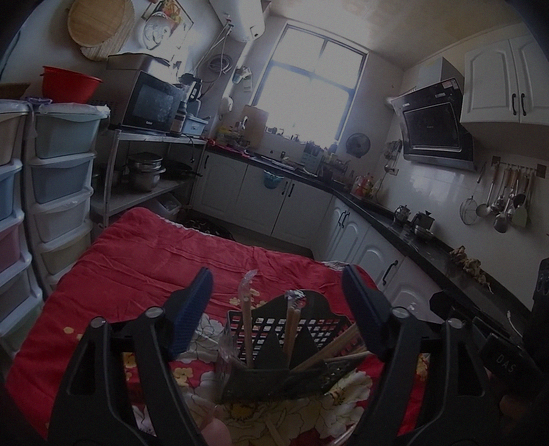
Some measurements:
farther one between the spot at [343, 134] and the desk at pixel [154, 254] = spot at [343, 134]
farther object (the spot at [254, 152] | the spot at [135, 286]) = spot at [254, 152]
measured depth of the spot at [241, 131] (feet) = 6.9
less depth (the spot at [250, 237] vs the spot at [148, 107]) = spot at [148, 107]
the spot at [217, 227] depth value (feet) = 6.4
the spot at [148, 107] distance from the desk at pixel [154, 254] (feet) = 2.5
